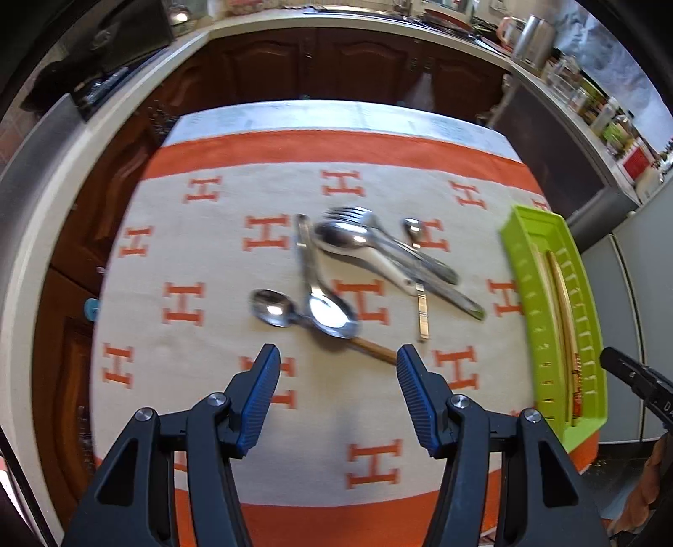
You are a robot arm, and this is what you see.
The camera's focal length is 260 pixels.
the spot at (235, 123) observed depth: 0.339 m
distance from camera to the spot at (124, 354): 0.195 m
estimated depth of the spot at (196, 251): 0.244 m
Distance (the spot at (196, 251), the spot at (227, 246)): 0.036 m
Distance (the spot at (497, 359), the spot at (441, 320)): 0.078 m
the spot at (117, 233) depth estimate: 0.249 m
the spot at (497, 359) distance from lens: 0.221 m
